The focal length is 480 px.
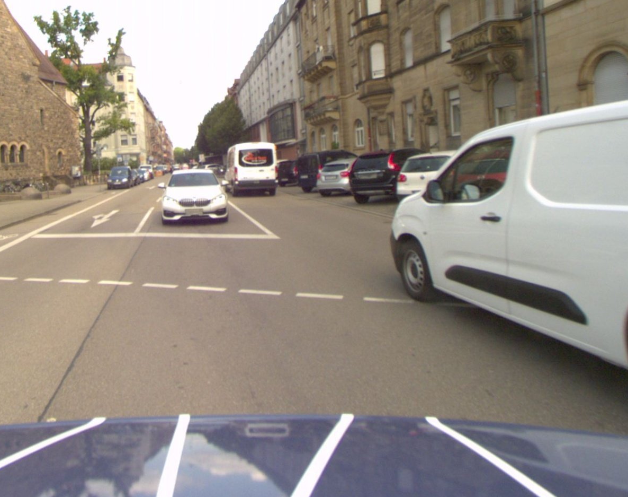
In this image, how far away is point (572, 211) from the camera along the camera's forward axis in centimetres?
345

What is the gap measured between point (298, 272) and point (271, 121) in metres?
55.2

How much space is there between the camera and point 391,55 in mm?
27425

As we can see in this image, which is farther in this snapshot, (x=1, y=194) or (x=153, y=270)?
(x=1, y=194)

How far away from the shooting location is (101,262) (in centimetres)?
846

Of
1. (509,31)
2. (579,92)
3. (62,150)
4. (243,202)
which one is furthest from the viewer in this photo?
(62,150)

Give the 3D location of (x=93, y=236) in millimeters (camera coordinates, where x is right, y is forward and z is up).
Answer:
(-5703, 11601, 204)

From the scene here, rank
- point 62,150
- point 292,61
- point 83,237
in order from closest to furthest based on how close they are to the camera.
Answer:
point 83,237 < point 62,150 < point 292,61

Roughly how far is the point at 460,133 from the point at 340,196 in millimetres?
6310

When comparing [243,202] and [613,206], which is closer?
[613,206]

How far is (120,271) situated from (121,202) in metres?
15.8

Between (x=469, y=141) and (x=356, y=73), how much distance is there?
1388 centimetres

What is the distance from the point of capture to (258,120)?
246 feet

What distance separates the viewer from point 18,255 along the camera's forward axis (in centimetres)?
936

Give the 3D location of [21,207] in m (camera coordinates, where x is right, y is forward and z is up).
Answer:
(-13.57, 19.95, 1.66)

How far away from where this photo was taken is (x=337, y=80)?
35.2 metres

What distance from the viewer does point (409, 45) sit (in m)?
25.8

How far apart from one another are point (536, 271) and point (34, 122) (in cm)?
3956

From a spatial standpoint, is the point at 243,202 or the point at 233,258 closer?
the point at 233,258

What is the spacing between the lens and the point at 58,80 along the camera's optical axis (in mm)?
41410

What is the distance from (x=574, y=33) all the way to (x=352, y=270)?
500 inches

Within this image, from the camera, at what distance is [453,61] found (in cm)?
1986

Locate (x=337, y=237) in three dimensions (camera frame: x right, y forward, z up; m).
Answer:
(0.37, 10.84, 0.25)
